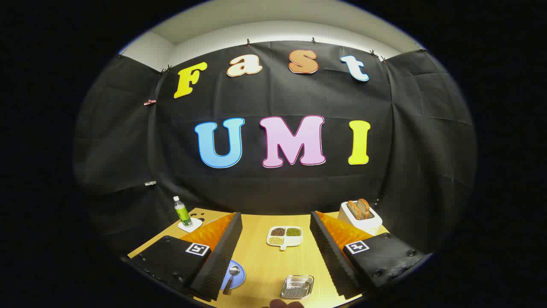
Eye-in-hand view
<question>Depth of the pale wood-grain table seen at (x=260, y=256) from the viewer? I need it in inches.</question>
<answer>16.5 in.</answer>
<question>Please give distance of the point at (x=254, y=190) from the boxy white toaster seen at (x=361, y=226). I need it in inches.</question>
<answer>24.2 in.</answer>
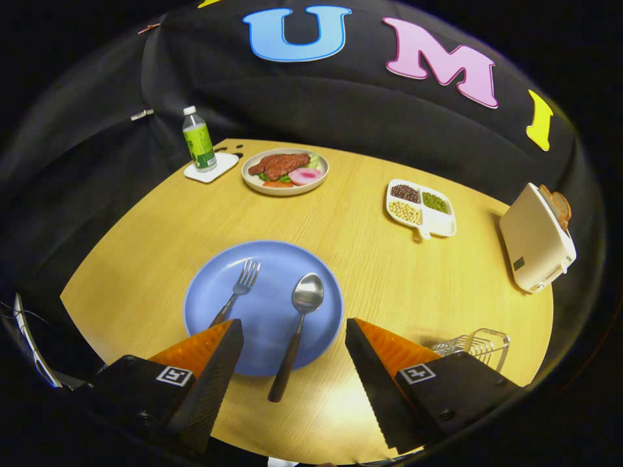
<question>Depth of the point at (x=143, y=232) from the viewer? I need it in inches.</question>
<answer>13.2 in.</answer>
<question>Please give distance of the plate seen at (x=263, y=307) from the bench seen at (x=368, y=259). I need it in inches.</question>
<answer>7.0 in.</answer>
